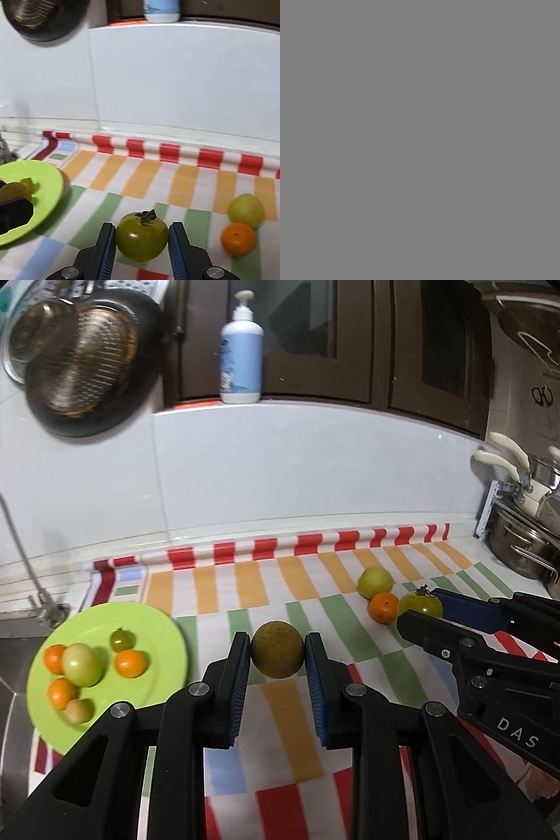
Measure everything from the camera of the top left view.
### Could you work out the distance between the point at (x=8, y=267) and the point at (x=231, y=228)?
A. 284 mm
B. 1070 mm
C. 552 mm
A

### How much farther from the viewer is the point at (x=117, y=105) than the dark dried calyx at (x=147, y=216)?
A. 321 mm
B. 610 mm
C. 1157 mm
A

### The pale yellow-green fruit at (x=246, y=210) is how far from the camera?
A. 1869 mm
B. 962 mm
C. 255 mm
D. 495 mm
C

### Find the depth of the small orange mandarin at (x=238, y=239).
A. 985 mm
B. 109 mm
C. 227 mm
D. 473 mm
C

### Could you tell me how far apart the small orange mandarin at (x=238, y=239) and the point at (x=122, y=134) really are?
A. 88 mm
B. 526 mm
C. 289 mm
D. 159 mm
C

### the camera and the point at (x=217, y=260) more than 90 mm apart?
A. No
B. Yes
B

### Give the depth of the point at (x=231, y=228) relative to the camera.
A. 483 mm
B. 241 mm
B

